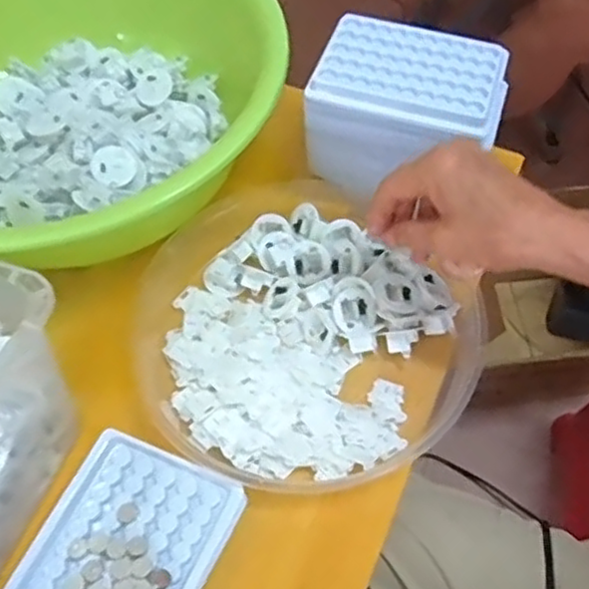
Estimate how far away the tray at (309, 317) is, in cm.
48.9
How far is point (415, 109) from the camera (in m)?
0.478
